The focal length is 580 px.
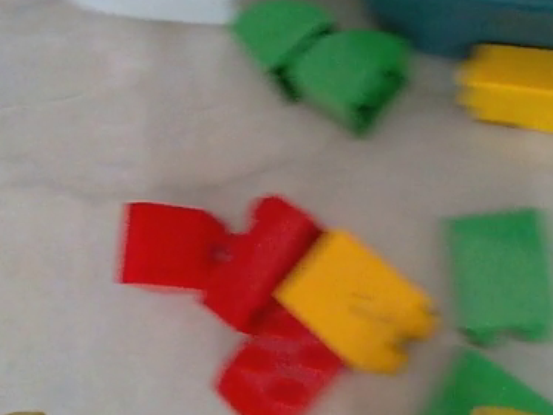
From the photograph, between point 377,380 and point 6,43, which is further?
point 6,43

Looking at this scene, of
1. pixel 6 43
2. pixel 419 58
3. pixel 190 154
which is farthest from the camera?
pixel 6 43

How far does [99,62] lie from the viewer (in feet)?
0.941

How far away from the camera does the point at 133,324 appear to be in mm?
243

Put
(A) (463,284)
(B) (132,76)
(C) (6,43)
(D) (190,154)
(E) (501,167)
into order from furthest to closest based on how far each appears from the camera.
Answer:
(C) (6,43), (B) (132,76), (D) (190,154), (E) (501,167), (A) (463,284)

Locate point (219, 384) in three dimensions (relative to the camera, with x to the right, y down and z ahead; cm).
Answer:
(-2.1, 6.5, 21.0)

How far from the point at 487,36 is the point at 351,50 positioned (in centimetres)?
4.6

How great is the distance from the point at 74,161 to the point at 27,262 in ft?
0.173

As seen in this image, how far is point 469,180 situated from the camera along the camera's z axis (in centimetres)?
21.8

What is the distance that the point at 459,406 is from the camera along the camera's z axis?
0.603ft

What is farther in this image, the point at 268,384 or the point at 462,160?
the point at 462,160

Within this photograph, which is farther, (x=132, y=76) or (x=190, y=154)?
(x=132, y=76)

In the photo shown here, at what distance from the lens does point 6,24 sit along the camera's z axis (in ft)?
1.034

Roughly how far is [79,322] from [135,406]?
0.046 metres

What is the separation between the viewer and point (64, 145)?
0.919 feet

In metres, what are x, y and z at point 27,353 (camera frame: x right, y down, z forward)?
(-0.113, 0.066, 0.255)

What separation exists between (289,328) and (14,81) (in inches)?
8.13

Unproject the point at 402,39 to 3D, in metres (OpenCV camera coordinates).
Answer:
(0.046, -0.062, 0.218)

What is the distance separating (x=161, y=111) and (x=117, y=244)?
0.212 ft

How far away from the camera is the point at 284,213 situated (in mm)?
202

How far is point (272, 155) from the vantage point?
24.4 cm

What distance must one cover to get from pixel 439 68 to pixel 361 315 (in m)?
0.107

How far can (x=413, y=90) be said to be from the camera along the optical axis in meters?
0.234
